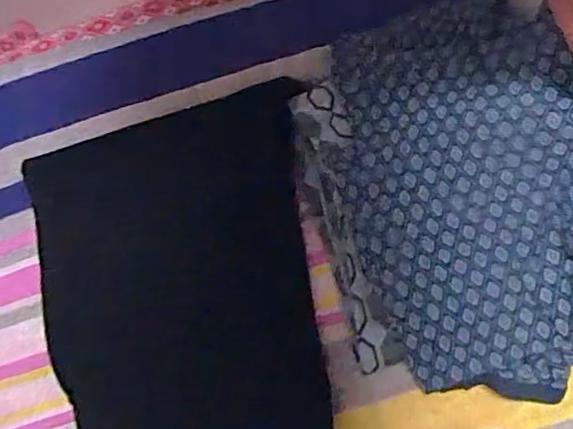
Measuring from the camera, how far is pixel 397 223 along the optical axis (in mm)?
508

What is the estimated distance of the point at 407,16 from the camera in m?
0.538

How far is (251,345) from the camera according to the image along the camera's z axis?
57.7 centimetres

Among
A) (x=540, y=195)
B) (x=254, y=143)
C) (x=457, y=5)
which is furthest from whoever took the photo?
(x=254, y=143)

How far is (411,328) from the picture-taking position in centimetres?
50.8

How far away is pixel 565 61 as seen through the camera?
0.422m

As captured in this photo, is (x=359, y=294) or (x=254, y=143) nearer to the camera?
(x=359, y=294)

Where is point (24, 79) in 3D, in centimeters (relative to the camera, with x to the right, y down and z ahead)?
(-27.0, -14.8, 67.5)

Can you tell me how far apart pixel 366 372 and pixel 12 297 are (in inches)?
12.94

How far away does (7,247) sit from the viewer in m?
0.627

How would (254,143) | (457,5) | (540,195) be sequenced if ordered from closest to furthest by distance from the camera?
(540,195), (457,5), (254,143)

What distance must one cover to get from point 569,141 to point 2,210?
530mm

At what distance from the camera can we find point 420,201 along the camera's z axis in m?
0.497

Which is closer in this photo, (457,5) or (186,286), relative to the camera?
(457,5)

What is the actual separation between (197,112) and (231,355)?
230 mm

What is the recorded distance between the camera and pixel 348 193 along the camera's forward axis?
0.533m

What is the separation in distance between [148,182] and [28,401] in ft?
0.692

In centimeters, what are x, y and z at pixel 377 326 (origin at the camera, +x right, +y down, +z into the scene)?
(8.1, 9.3, 52.5)

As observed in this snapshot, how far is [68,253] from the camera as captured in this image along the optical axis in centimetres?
60.3

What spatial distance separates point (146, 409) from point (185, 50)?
33.3 cm

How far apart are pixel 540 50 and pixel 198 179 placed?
1.125ft

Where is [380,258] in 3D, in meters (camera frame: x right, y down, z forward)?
(0.083, 0.036, 0.517)

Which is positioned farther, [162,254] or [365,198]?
[162,254]
